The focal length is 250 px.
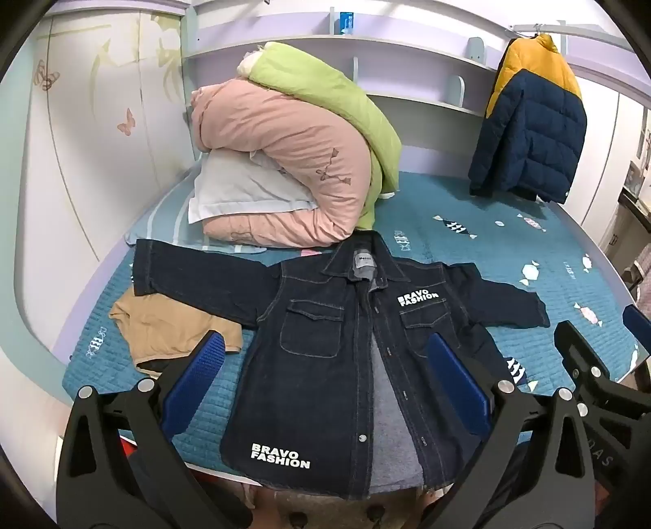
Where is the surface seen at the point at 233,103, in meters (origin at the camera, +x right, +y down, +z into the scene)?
(-0.229, -0.396, 0.494)

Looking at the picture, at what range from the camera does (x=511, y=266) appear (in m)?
0.66

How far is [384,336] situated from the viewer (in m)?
0.49

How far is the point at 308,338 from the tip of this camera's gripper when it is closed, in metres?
0.36

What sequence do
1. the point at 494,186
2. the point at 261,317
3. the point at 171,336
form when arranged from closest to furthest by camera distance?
the point at 171,336, the point at 261,317, the point at 494,186

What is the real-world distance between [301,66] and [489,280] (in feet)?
2.70

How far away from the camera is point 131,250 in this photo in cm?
63.3

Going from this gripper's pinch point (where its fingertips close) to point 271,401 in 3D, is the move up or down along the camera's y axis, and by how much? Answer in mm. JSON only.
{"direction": "down", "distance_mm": 205}

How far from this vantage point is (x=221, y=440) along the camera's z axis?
0.31 meters

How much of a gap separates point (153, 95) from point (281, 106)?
1.936 feet

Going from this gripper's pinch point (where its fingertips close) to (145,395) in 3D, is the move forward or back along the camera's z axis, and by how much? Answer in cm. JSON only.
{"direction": "back", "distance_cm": 7.1}

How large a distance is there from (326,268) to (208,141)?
494 mm

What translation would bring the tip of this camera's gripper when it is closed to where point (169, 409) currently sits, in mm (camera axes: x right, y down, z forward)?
(-53, 15, -70)

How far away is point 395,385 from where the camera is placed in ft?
1.34

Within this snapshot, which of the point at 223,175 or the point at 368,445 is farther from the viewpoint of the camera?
the point at 223,175

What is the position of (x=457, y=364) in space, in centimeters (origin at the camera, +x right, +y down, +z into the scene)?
(5.3, 4.1, 8.4)

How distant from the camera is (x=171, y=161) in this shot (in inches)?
33.02

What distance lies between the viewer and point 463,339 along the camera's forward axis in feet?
1.53

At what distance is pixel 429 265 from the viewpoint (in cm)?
64.8

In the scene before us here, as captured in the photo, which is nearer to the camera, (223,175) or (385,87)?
(223,175)

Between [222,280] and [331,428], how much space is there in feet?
1.18

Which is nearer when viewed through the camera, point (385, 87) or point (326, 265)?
point (326, 265)

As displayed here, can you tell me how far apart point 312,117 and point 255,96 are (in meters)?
0.16

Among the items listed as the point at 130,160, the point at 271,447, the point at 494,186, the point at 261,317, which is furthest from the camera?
the point at 494,186

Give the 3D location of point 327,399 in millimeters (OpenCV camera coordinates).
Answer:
(2, 239, 390)

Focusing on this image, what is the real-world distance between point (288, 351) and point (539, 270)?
0.86m

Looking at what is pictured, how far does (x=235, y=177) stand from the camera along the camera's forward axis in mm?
598
